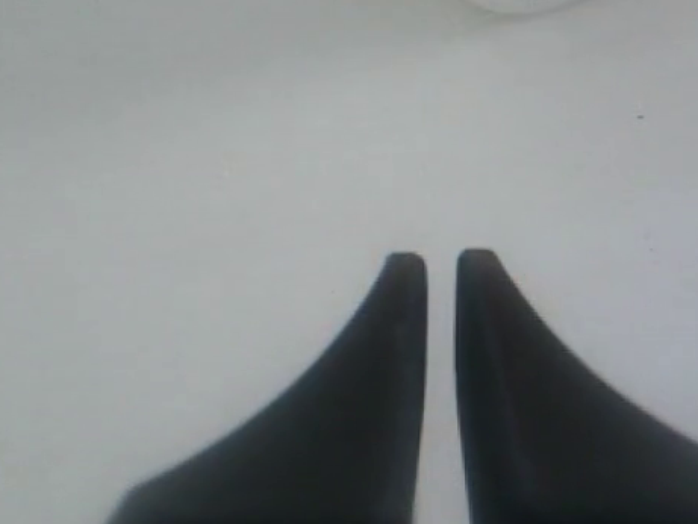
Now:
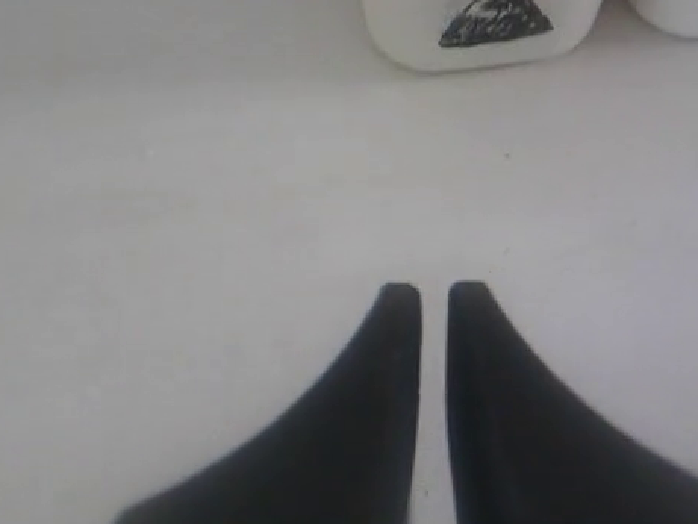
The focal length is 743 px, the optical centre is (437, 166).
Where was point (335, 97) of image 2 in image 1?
[419, 71]
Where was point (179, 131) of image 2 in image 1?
[255, 145]
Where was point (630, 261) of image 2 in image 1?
out of view
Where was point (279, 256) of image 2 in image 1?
hidden
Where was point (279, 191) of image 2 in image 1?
[379, 211]
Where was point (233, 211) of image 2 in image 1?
[335, 243]
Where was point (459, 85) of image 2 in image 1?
[569, 27]
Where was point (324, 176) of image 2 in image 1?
[425, 184]
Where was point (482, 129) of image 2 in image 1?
[604, 90]
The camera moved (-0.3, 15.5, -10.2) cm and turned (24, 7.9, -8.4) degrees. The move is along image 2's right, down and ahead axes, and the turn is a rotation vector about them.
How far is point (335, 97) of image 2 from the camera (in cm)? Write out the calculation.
In image 1: (419, 71)
Lens distortion: small
Without the rotation = (419, 71) rotated by (-24, -7.9, 8.4) degrees = (303, 380)
Shift in y = 380 − 97 = 283 px
Pixels from centre = 380 − 166 = 214 px
Depth = (focal length × move down − pixels from centre × move ahead) ÷ shift = (743 × 15.5 − 214 × (-10.2)) ÷ 283 = (11516.5 − (-2182.8)) ÷ 283 = 13699.3 ÷ 283 = 48.4 cm
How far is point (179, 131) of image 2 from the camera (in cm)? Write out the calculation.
In image 1: (255, 145)
Lens distortion: small
Without the rotation = (255, 145) rotated by (-24, -7.9, 8.4) degrees = (103, 439)
Shift in y = 439 − 131 = 308 px
Pixels from centre = 439 − 166 = 273 px
Depth = (focal length × move down − pixels from centre × move ahead) ÷ shift = (743 × 15.5 − 273 × (-10.2)) ÷ 308 = (11516.5 − (-2784.6)) ÷ 308 = 14301.1 ÷ 308 = 46.4 cm
